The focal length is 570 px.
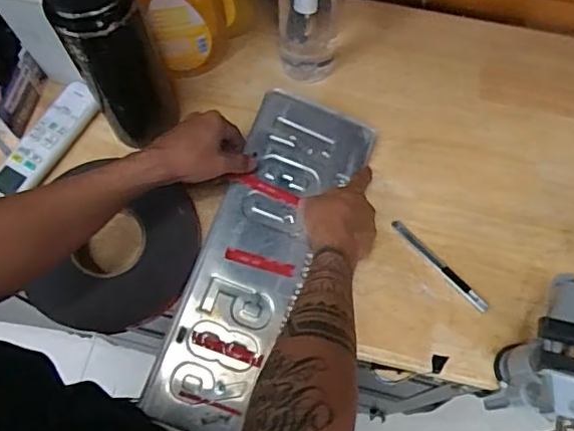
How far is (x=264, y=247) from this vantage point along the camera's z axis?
613mm

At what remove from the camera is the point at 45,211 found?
1.525 feet

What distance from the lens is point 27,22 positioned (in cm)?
58.0

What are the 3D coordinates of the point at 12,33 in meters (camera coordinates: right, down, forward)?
(-0.295, -0.195, 0.617)

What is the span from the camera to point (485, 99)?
69.6 centimetres

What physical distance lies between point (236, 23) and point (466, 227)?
1.229 feet

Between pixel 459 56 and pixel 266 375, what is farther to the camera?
pixel 459 56

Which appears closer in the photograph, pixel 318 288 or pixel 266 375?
pixel 266 375

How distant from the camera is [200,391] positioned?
1.848 ft

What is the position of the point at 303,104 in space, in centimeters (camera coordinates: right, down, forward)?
(1.9, -12.7, 65.9)

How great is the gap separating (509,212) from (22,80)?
57.3 centimetres

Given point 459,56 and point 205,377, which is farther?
point 459,56

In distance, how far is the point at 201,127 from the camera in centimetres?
55.7

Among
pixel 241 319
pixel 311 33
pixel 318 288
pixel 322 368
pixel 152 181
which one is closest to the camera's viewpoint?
pixel 322 368

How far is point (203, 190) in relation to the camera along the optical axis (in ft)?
2.10

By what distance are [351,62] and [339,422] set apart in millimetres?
480

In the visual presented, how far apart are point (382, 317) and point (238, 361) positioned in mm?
157

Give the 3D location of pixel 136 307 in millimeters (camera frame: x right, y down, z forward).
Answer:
(-155, 96, 588)

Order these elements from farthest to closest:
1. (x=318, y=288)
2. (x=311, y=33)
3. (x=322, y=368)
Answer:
(x=311, y=33), (x=318, y=288), (x=322, y=368)

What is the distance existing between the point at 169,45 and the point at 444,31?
0.35 m

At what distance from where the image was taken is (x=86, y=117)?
2.160ft

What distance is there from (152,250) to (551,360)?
39.1cm

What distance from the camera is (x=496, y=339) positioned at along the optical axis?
0.59 meters
